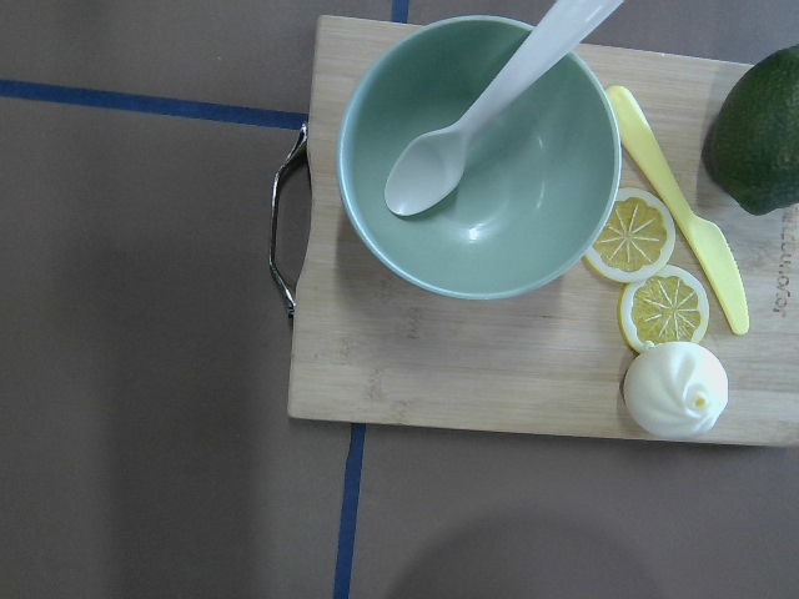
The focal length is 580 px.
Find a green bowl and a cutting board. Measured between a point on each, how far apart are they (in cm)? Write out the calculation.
Green bowl: at (531, 202), depth ≈ 32.4 cm
Cutting board: at (390, 352), depth ≈ 35.0 cm
Difference across the image ≈ 11.8 cm
Depth difference = 35.0 - 32.4 = 2.6 cm
Distance = √(difference across the image² + depth difference²) = √(11.8² + 2.6²) = 12.1 cm
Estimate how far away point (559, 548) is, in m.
0.369
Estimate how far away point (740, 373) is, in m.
0.371
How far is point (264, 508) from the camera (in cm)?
35.4
